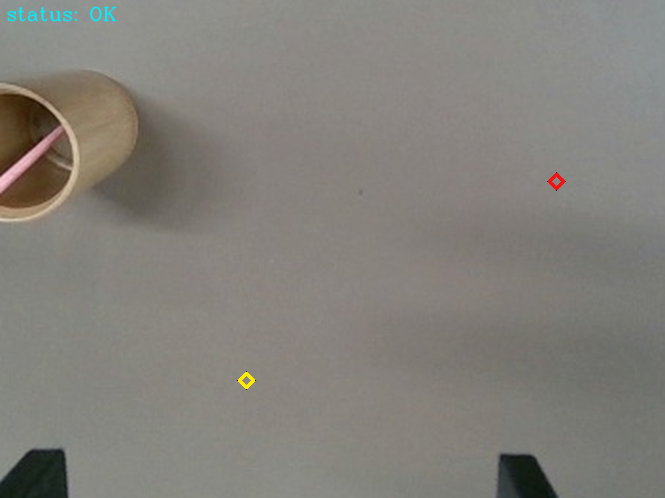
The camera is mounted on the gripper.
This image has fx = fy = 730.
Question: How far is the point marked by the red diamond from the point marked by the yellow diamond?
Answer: Around 0.287 m, point to point.

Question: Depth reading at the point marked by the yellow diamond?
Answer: 0.595 m.

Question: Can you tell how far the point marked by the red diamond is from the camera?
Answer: 0.542 m from the camera.

